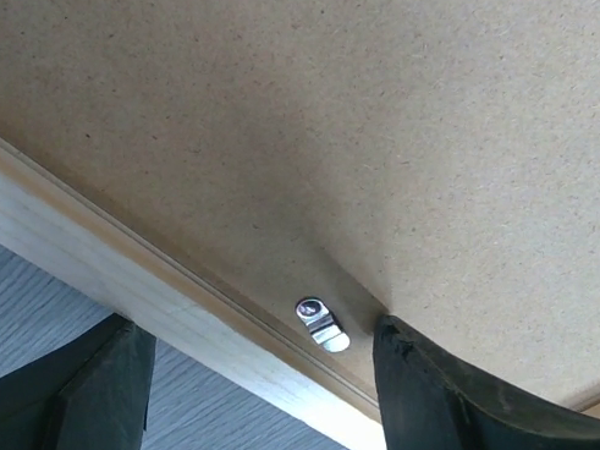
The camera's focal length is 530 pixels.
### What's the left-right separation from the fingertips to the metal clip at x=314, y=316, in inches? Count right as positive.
+0.5

